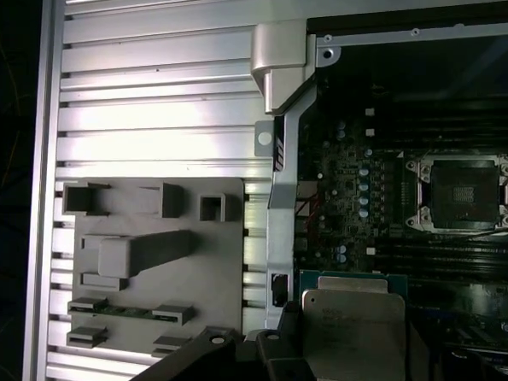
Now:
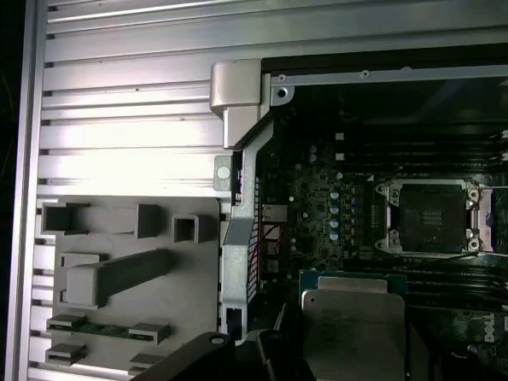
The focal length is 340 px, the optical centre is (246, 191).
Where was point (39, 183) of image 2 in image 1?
[57, 165]
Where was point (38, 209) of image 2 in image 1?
[57, 192]
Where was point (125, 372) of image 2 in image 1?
[148, 355]
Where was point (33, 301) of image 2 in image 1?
[52, 284]
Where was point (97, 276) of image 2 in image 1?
[130, 248]
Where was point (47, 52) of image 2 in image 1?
[65, 33]
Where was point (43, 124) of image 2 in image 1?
[61, 106]
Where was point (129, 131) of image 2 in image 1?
[150, 112]
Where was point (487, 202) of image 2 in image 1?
out of view
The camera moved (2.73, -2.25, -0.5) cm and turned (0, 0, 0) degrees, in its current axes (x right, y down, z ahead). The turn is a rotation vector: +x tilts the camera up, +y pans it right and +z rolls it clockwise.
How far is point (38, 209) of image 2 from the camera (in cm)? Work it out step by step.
Match in image 1: (57, 192)
Lens distortion: small
Corrected for the turn = (57, 192) rotated by (0, 0, 0) degrees = (57, 192)
Shift in x = 57 − 38 = 19 px
Pixels from centre = 57 − 246 = -189 px
Depth = (focal length × move right − pixels from centre × move ahead) / shift = (340 × 2.73 − (-189) × (-0.5)) / 19 = (928.2 − 94.5) / 19 = 833.7 / 19 = 43.9 cm
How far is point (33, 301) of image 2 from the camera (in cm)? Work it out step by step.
Match in image 1: (52, 284)
Lens distortion: small
Corrected for the turn = (52, 284) rotated by (0, 0, 0) degrees = (52, 284)
Shift in x = 52 − 33 = 19 px
Pixels from centre = 52 − 246 = -194 px
Depth = (focal length × move right − pixels from centre × move ahead) / shift = (340 × 2.73 − (-194) × (-0.5)) / 19 = (928.2 − 97) / 19 = 831.2 / 19 = 43.7 cm
